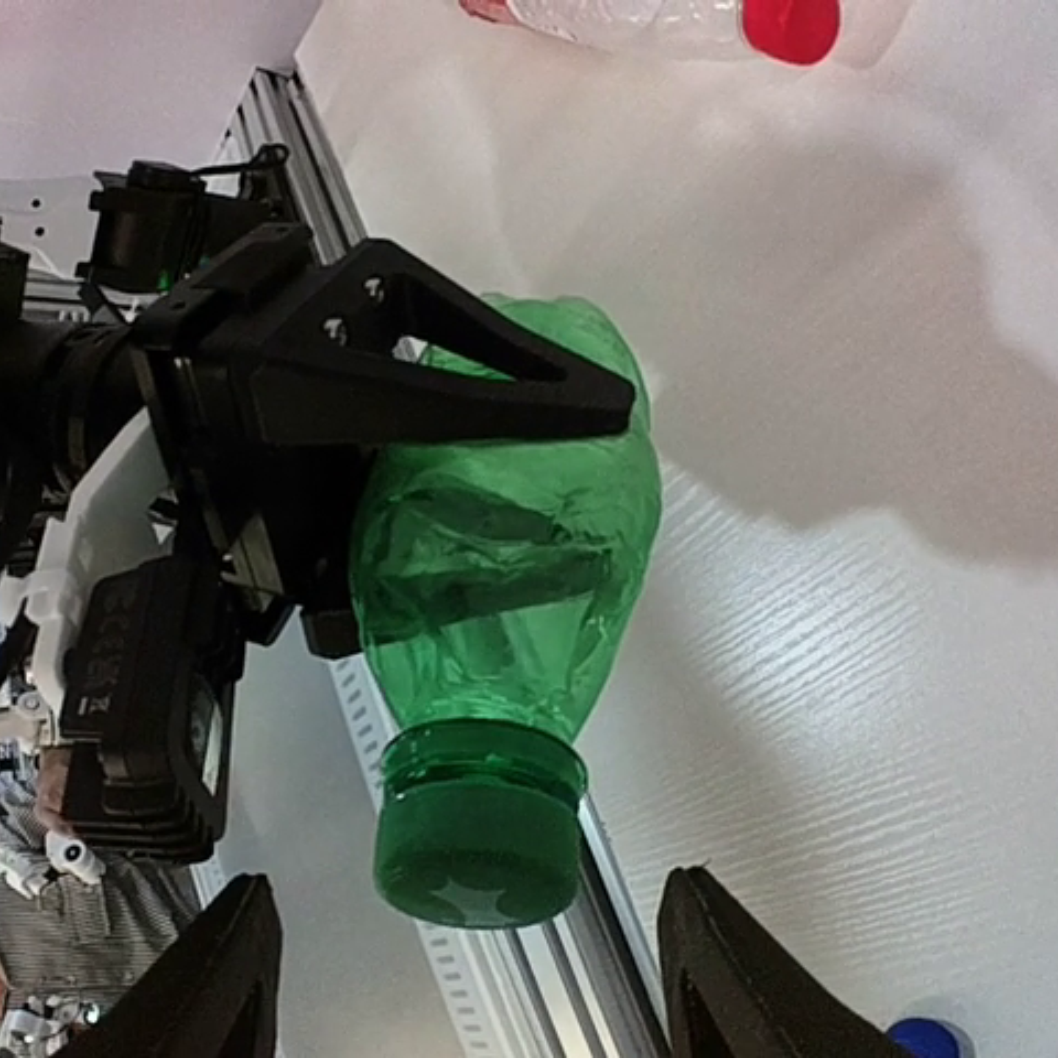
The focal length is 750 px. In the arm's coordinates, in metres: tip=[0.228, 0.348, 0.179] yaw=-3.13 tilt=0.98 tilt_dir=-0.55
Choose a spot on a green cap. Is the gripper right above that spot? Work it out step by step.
Green cap: at (479, 825)
Spot straight below the gripper: (480, 909)
Error right in the image ≈ 0.002 m
Error up in the image ≈ 0.014 m
Image right, in the arm's axes = (cos(yaw), sin(yaw)) = (cos(-3.13), sin(-3.13)) = (-1.000, -0.012)
Image up, in the arm's axes = (-sin(yaw), cos(yaw)) = (0.012, -1.000)
Move = error right × image right + error up × image up = 0.002 × (-1.000, -0.012) + 0.014 × (0.012, -1.000) = (-0.002, -0.014) m
Goal = tip + move = (0.228, 0.348) + (-0.002, -0.014) = (0.226, 0.334) m
Length of the move = √((-0.002)² + (-0.014)²) = 0.014 m
Lined up (within 0.02 m)? 0.014 < 0.02, so yes
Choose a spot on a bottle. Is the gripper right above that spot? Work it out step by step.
Bottle: at (497, 567)
Spot straight below the gripper: (480, 909)
Error right in the image ≈ -0.026 m, ignoring height (the point only appears right of the landing spot because of the viewpoint)
Error up in the image ≈ 0.046 m
Image right, in the arm's axes = (cos(yaw), sin(yaw)) = (cos(-3.13), sin(-3.13)) = (-1.000, -0.012)
Image up, in the arm's axes = (-sin(yaw), cos(yaw)) = (0.012, -1.000)
Move = error right × image right + error up × image up = -0.026 × (-1.000, -0.012) + 0.046 × (0.012, -1.000) = (0.027, -0.046) m
Goal = tip + move = (0.228, 0.348) + (0.027, -0.046) = (0.255, 0.302) m
Length of the move = √(0.027² + (-0.046)²) = 0.053 m
Lined up (within 0.02 m)? 0.053 ≥ 0.02, so no
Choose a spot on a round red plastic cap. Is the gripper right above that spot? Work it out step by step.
Round red plastic cap: at (796, 31)
Spot straight below the gripper: (480, 909)
Error right in the image ≈ 0.001 m
Error up in the image ≈ 0.206 m
Image right, in the arm's axes = (cos(yaw), sin(yaw)) = (cos(-3.13), sin(-3.13)) = (-1.000, -0.012)
Image up, in the arm's axes = (-sin(yaw), cos(yaw)) = (0.012, -1.000)
Move = error right × image right + error up × image up = 0.001 × (-1.000, -0.012) + 0.206 × (0.012, -1.000) = (0.001, -0.206) m
Goal = tip + move = (0.228, 0.348) + (0.001, -0.206) = (0.229, 0.142) m
Length of the move = √(0.001² + (-0.206)²) = 0.206 m
Lined up (within 0.02 m)? 0.206 ≥ 0.02, so no
